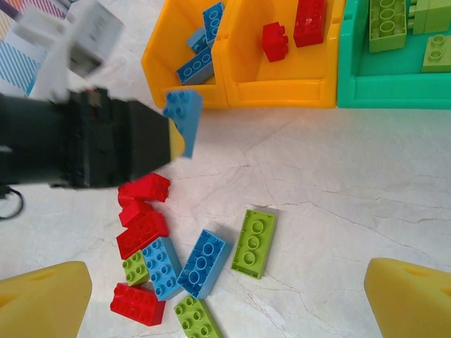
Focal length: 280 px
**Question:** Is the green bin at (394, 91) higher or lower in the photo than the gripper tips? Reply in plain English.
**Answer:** In the photo, the green bin at (394, 91) appears higher than the gripper tips.

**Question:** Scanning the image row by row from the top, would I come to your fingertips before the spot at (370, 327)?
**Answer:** Yes.

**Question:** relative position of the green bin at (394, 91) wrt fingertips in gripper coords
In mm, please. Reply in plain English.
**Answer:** The arm brings its fingertips to the green bin at (394, 91) by translating the gripper 147 millimetres to the right, 28 millimetres up and 175 millimetres forward.

